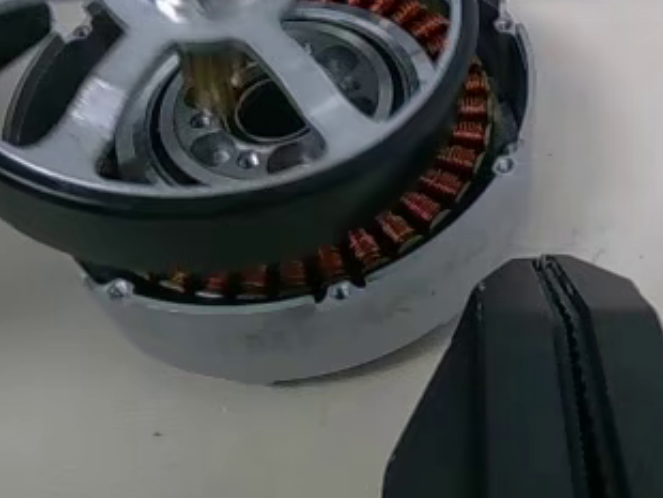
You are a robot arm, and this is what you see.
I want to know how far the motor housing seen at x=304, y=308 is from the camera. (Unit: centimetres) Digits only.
12.6

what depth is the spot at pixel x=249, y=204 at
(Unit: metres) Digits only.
0.104

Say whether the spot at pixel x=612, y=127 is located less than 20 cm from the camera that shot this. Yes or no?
Yes

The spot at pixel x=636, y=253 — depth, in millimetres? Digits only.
150

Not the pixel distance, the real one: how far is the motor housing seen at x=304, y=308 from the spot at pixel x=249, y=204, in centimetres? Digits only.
2.6

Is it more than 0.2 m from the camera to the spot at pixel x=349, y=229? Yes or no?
No

